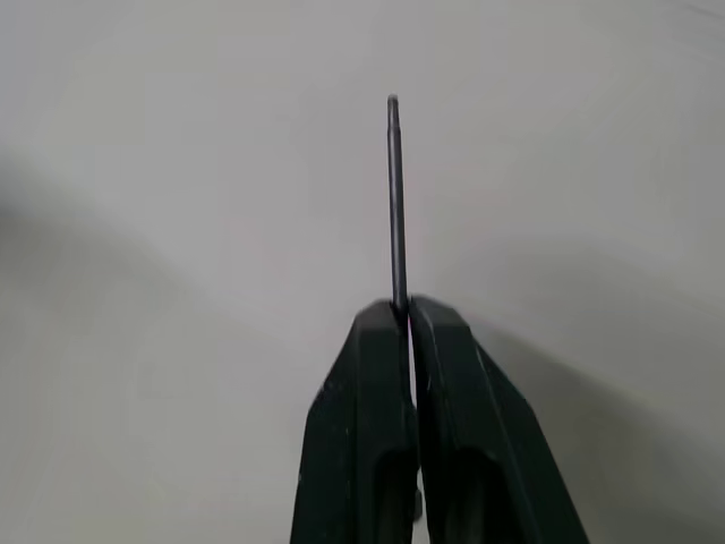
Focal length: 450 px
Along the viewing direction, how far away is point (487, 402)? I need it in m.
0.064 m

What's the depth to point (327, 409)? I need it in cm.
6.6 cm

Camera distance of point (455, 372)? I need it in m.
0.068 m

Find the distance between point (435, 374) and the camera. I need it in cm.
6.9 cm

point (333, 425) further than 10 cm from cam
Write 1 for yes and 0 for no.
0

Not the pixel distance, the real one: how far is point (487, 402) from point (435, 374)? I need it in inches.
0.3 in

